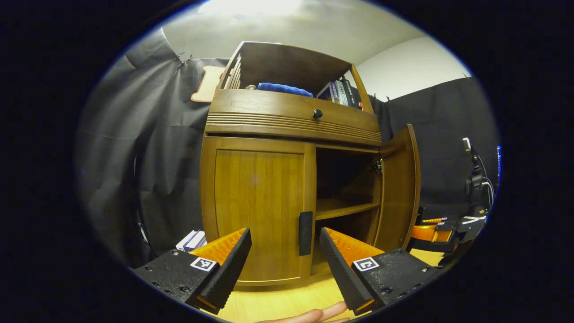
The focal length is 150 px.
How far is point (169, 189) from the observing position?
19.35 inches

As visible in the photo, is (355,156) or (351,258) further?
(355,156)

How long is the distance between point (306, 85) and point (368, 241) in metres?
0.959

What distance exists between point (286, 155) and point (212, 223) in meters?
0.250

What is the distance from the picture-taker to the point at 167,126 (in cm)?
49.7

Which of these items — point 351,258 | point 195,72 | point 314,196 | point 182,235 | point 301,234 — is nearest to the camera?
point 351,258

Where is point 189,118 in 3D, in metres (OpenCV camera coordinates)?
(-0.494, -0.264, 0.573)

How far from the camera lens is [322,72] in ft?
2.045

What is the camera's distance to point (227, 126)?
29.7 centimetres

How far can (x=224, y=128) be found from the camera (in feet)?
0.964

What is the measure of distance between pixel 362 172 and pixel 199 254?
55.7 centimetres

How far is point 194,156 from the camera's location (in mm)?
589

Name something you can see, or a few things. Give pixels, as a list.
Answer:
- light ceiling (287, 27)
- pale plaster wall (403, 67)

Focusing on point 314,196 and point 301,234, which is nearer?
point 301,234

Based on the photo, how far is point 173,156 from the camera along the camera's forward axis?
0.521 meters

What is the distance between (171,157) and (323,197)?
767 mm

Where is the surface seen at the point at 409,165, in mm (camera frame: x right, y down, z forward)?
(352, 5, 300)

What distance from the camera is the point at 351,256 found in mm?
82
